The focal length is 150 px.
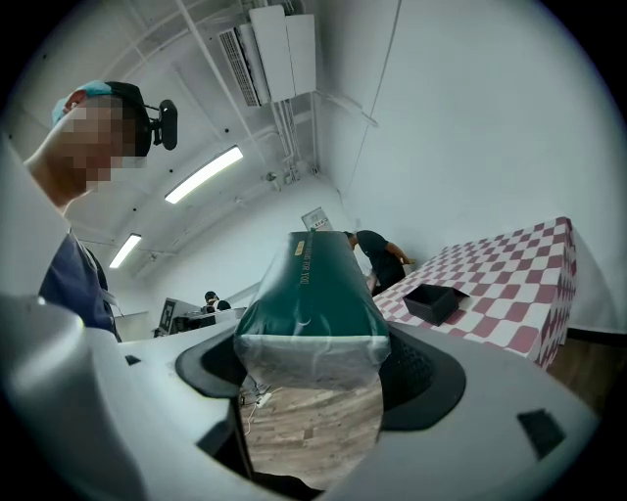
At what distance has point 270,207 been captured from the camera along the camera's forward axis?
2917mm

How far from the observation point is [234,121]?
59.19 inches

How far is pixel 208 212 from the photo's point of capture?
264.0 cm

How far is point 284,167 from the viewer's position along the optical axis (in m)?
2.625

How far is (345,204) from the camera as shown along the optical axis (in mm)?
2821

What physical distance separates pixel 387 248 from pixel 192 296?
400.3 cm

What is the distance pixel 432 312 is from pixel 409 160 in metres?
1.179

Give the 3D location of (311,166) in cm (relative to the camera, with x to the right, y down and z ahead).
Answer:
(-4.9, -170.1, 283.2)

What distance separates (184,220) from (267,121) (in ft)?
8.231

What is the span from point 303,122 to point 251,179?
1.389 m

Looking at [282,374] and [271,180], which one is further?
[271,180]

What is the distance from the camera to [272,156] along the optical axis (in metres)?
2.272

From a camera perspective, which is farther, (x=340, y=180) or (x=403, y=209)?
(x=340, y=180)

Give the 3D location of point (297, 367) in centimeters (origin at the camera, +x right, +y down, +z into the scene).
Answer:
(-0.9, 6.6, 6.9)

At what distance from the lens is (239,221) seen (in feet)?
9.533

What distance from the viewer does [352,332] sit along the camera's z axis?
6.6 cm

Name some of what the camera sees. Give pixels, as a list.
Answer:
- packet (312, 293)
- tray (433, 301)

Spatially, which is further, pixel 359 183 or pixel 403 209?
pixel 359 183
